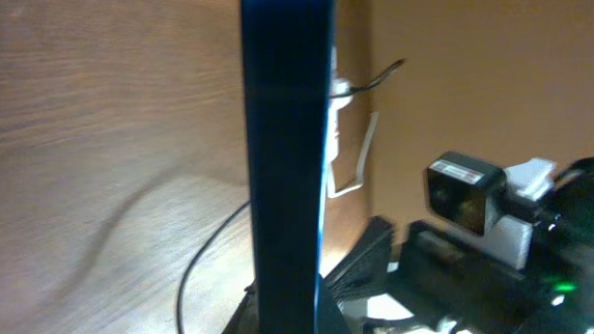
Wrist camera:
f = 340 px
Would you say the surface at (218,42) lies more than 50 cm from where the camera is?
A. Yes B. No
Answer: B
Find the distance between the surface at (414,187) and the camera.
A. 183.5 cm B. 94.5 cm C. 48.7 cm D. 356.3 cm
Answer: B
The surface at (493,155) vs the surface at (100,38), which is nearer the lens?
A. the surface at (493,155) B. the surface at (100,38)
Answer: B
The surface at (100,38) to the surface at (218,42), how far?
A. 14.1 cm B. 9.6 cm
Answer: A
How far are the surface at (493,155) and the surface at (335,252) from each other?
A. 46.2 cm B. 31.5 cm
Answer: A
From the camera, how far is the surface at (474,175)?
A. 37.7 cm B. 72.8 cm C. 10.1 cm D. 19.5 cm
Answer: D
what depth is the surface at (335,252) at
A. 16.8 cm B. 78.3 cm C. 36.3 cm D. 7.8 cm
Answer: B
